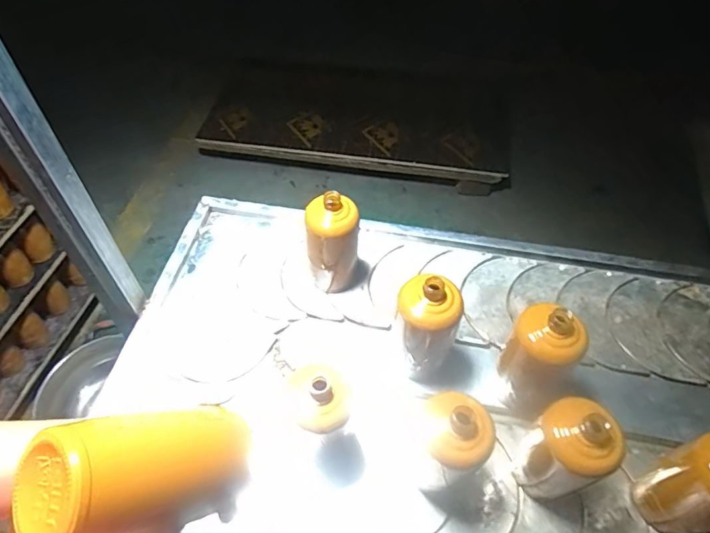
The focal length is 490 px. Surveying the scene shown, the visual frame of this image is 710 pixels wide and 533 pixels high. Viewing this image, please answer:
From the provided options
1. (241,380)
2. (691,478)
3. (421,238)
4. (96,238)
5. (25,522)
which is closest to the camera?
(25,522)

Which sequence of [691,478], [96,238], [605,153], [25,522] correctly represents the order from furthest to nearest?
[605,153] → [96,238] → [691,478] → [25,522]

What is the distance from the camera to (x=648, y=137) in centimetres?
174.3

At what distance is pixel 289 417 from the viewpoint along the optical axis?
0.738 metres

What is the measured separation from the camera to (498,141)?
201.3 cm

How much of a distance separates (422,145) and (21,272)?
4.441ft

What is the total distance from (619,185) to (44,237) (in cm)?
182.8

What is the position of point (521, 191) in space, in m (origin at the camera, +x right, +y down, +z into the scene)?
(0.638, -0.294, 1.919)

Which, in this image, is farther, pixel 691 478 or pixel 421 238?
pixel 421 238

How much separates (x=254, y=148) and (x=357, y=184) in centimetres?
41.7

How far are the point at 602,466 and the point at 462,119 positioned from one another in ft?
5.777

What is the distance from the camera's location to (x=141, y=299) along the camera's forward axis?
0.777 metres

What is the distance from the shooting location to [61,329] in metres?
1.408

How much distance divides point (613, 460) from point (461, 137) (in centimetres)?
155.1

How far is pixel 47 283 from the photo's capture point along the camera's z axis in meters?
1.305

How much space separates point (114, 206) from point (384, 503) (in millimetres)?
1772

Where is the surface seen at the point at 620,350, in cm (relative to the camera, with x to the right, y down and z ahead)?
(39.7, 12.3, 76.7)

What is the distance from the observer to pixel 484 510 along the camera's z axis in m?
0.646

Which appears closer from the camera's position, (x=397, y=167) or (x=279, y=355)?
(x=279, y=355)

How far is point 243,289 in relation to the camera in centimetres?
83.8

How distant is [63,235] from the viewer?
0.617 m

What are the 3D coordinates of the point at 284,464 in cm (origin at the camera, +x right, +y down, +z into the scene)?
(-10.2, 28.2, 72.3)

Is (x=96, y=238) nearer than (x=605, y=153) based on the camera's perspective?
Yes
